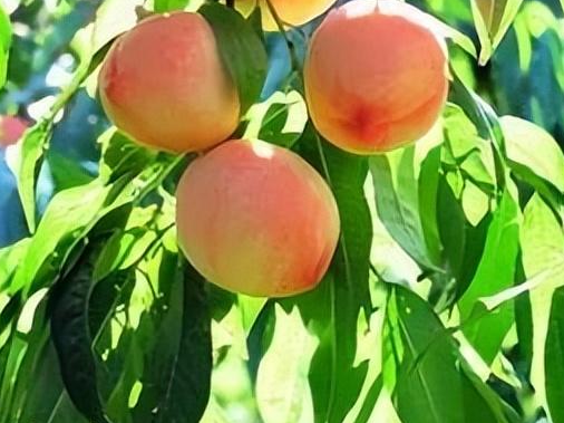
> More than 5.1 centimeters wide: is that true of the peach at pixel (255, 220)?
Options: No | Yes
Yes
